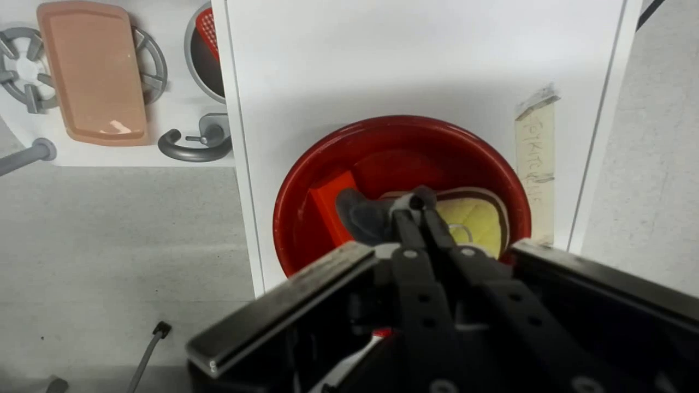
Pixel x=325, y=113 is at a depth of 27.9 cm.
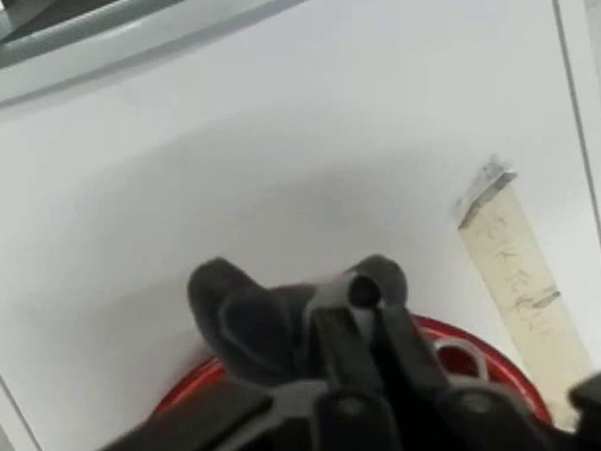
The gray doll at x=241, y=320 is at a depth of 18.3 cm.
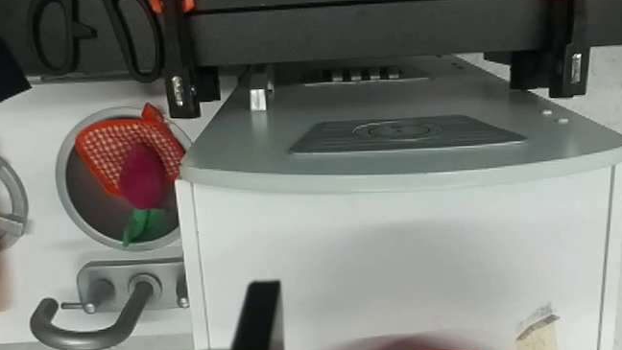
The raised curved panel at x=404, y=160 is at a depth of 37.6 cm.
